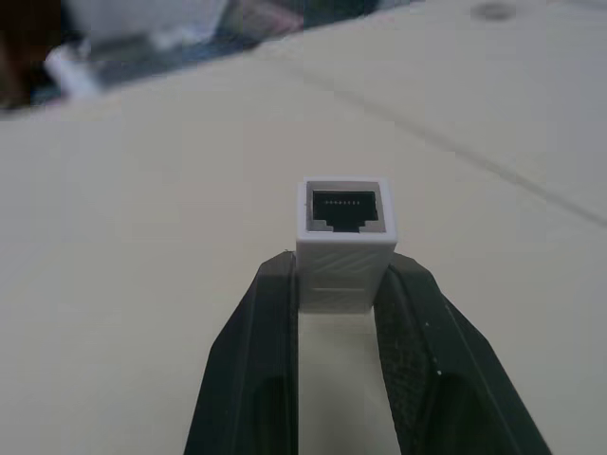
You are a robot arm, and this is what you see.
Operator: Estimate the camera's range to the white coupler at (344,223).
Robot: About 3.2 in
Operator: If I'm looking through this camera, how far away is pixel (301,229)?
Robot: About 3.1 in
